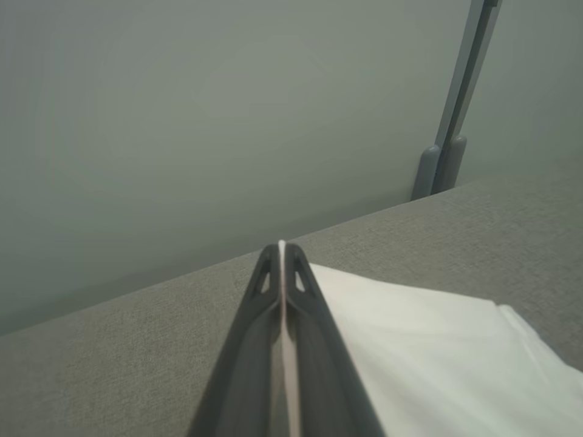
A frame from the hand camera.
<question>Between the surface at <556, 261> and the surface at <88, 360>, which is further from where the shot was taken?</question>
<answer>the surface at <556, 261></answer>
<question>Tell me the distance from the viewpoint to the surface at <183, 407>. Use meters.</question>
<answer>0.150 m</answer>
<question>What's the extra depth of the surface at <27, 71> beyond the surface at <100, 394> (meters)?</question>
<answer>0.110 m</answer>
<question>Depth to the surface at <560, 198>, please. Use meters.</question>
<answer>0.265 m</answer>
